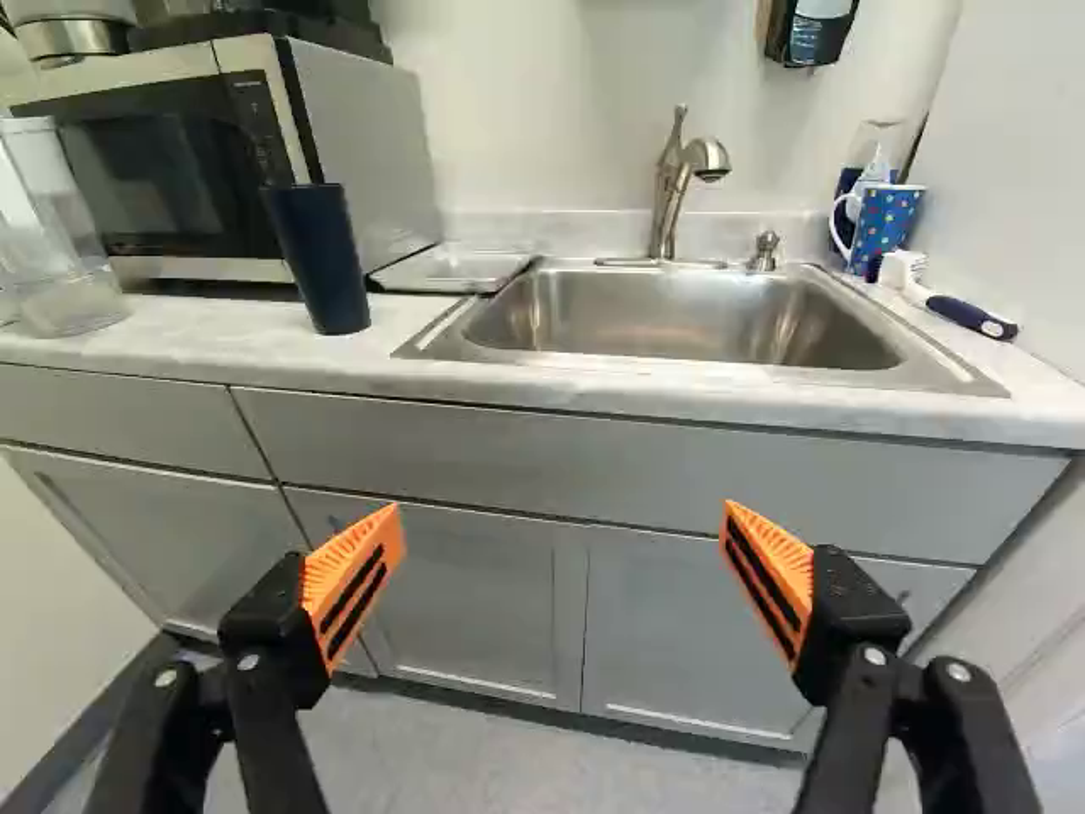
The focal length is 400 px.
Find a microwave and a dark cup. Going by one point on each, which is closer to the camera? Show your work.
Microwave: at (365, 153), depth ≈ 62.2 cm
Dark cup: at (319, 258), depth ≈ 46.5 cm
Compare the depths: 46.5 < 62.2
Closer to the camera: dark cup
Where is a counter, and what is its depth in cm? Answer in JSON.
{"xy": [189, 345], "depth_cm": 49.9}
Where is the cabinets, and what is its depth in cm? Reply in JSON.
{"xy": [494, 601], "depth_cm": 65.1}
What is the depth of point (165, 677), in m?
0.099
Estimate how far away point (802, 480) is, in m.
0.424
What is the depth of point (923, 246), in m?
0.644
